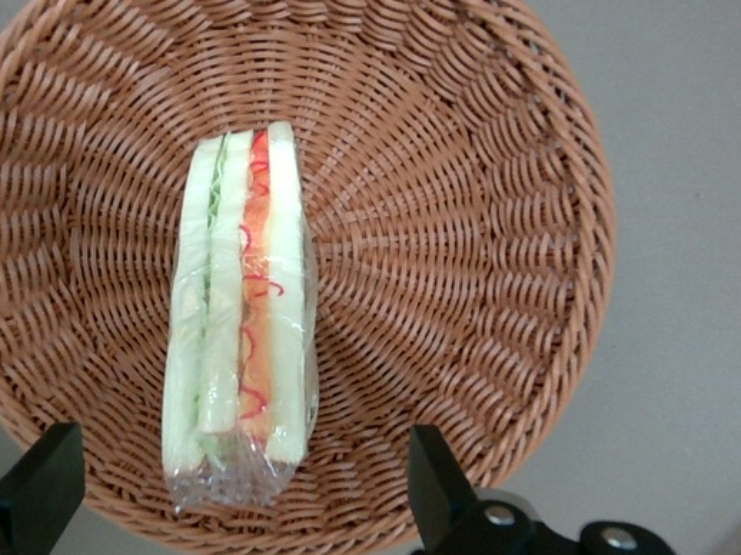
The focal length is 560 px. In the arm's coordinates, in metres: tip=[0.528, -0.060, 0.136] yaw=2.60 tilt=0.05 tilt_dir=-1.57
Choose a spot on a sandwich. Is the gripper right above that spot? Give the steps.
Sandwich: pixel (238, 319)
Spot straight below the gripper: (255, 407)
Error right in the image ≈ -0.008 m
Error up in the image ≈ 0.025 m
Image right, in the arm's axes = (cos(yaw), sin(yaw)) = (cos(2.60), sin(2.60)) = (-0.857, 0.516)
Image up, in the arm's axes = (-sin(yaw), cos(yaw)) = (-0.516, -0.857)
Move = error right × image right + error up × image up = -0.008 × (-0.857, 0.516) + 0.025 × (-0.516, -0.857) = (-0.006, -0.026) m
New position = tip + move = (0.528, -0.060) + (-0.006, -0.026) = (0.522, -0.086) m
Distance to move = √((-0.006)² + (-0.026)²) = 0.027 m
Lined up (within 0.02 m)? 0.027 ≥ 0.02, so no
